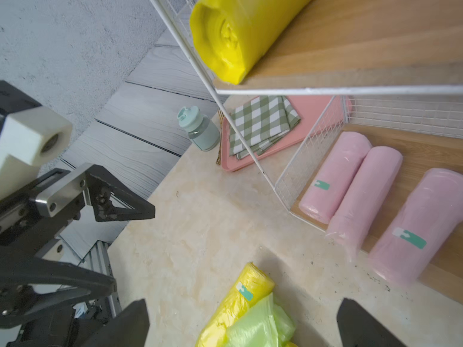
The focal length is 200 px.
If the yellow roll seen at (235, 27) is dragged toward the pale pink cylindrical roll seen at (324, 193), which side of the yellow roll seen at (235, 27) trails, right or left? Left.
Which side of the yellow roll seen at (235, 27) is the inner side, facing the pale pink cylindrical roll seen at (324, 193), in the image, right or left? Right.
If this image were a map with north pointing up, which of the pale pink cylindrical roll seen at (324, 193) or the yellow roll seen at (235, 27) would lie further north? The yellow roll.
